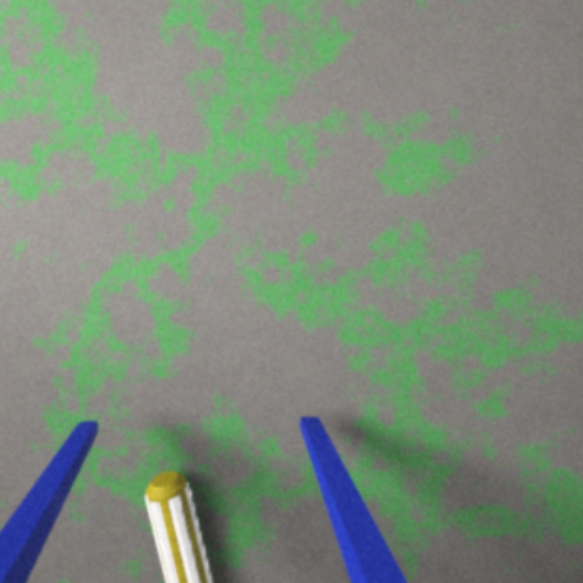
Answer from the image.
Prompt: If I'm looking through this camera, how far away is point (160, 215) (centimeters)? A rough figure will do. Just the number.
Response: 16

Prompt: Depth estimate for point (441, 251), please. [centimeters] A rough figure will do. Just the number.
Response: 17

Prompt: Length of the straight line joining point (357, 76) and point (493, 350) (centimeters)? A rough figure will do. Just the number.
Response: 13

